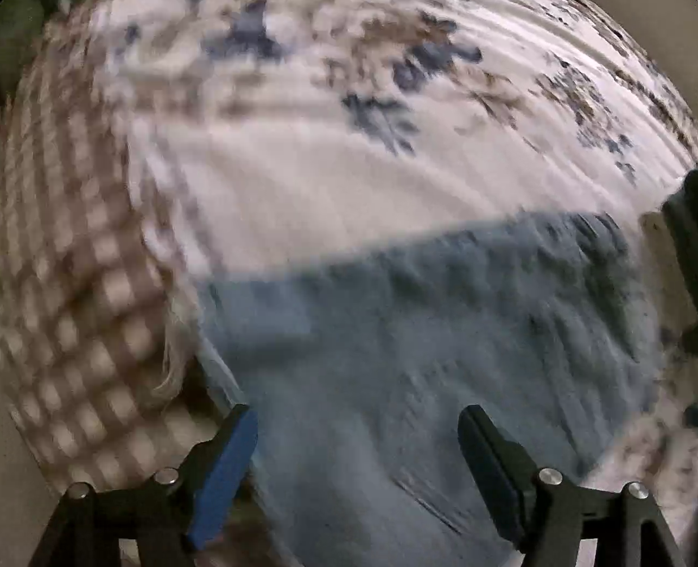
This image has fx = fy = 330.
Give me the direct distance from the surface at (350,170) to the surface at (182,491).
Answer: 203 mm
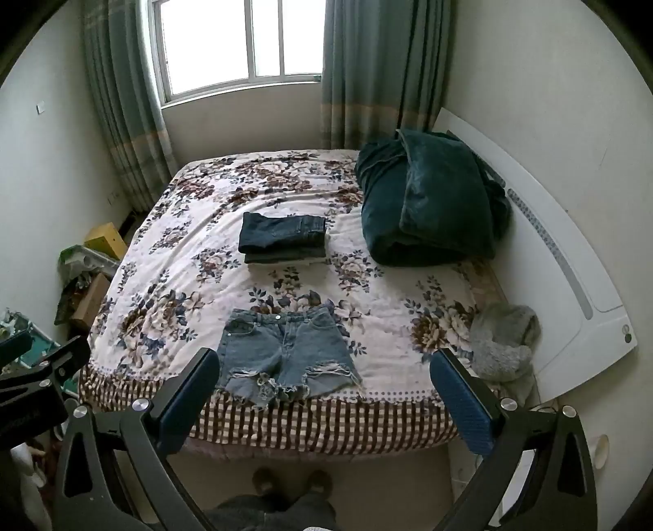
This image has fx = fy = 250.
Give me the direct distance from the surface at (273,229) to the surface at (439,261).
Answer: 766 mm
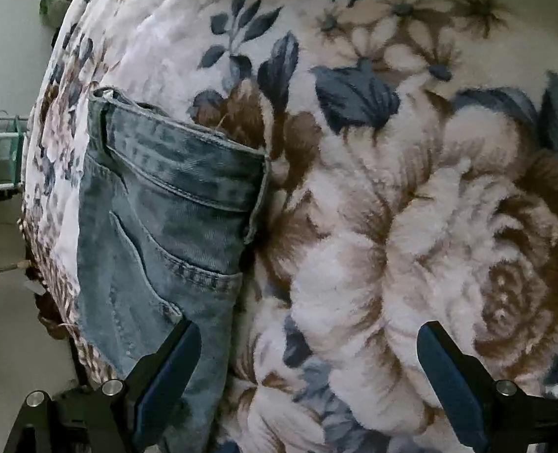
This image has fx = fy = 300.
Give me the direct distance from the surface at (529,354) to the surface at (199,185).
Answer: 226 mm
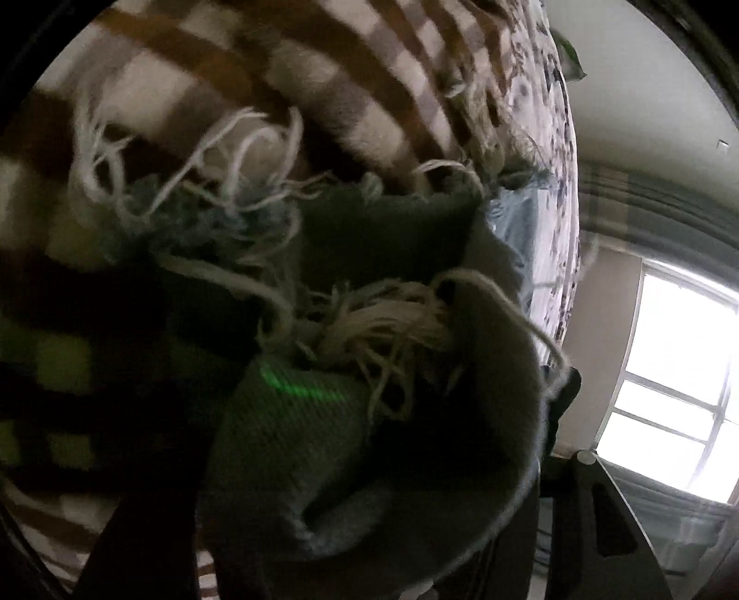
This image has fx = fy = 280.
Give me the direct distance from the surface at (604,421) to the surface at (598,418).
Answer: 129 mm
